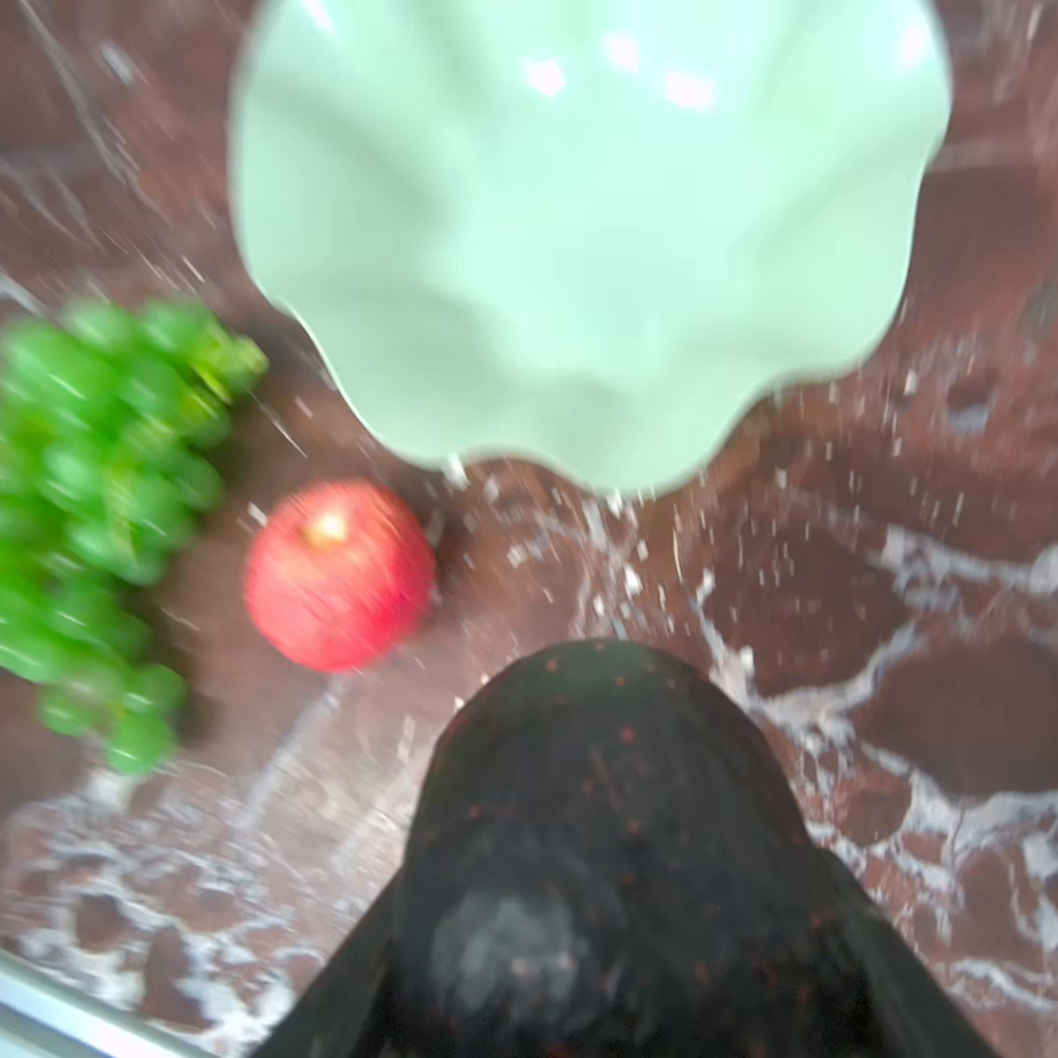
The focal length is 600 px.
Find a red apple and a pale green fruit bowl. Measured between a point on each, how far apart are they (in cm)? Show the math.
Red apple: pixel (341, 553), depth ~ 18.7 cm
Pale green fruit bowl: pixel (577, 211), depth ~ 24.6 cm
Gap in the image plane ~ 14.8 cm
Depth gap = 24.6 - 18.7 = 5.9 cm
Straight-line distance = sqrt(gap in the image plane**2 + depth gap**2) = sqrt(14.8**2 + 5.9**2) = 15.9 cm
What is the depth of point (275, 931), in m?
0.223
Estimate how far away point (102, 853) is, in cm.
23.1
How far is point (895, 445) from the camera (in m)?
0.231
